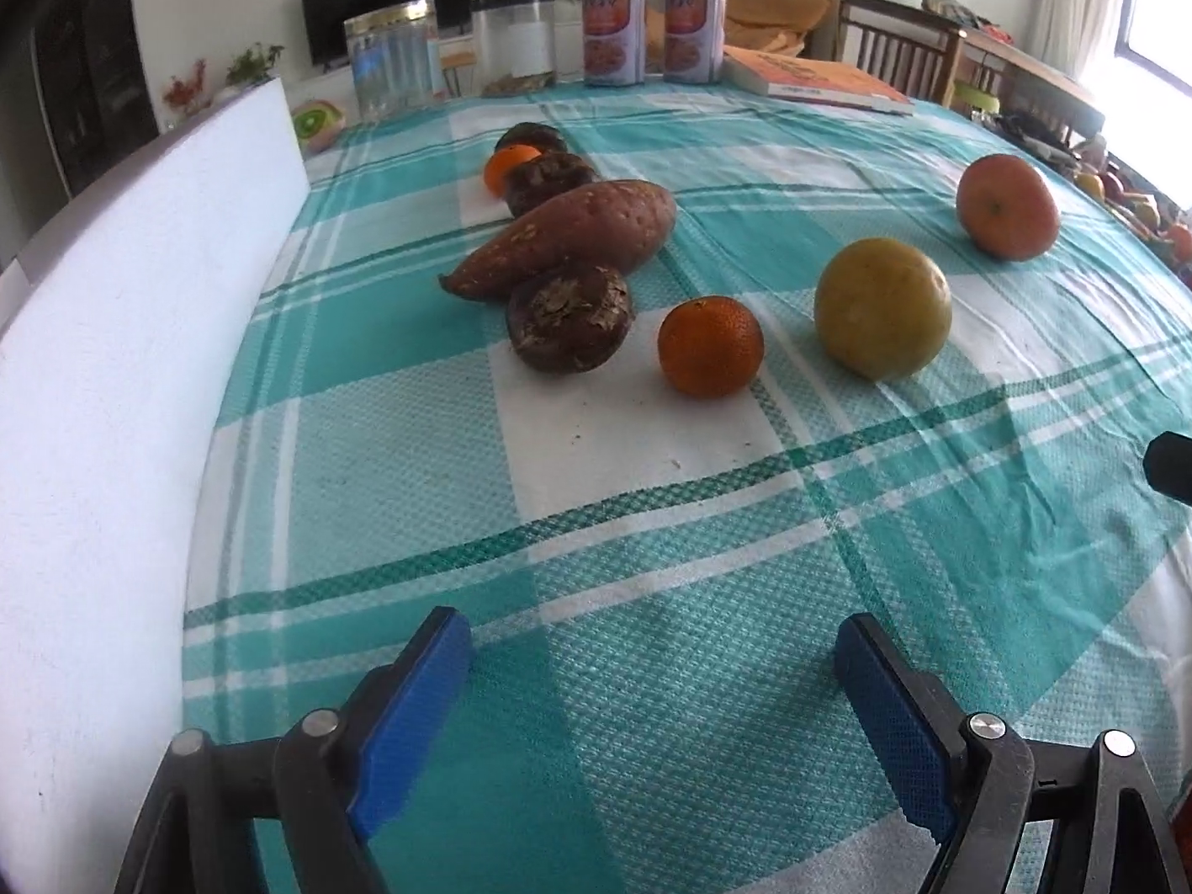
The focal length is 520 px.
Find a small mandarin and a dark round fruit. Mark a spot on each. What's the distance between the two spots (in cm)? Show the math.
Small mandarin: at (710, 346), depth ≈ 14.5 cm
Dark round fruit: at (569, 316), depth ≈ 15.1 cm
Offset across the image ≈ 4.3 cm
Depth offset = 15.1 − 14.5 = 0.6 cm
Total distance = √(offset across the image² + depth offset²) = √(4.3² + 0.6²) = 4.3 cm
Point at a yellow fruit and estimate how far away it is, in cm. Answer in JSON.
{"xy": [882, 307], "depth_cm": 14.5}
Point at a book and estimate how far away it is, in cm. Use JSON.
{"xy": [815, 79], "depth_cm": 42.0}
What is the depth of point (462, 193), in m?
0.26
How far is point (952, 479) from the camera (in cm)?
14.6
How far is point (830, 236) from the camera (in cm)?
23.3
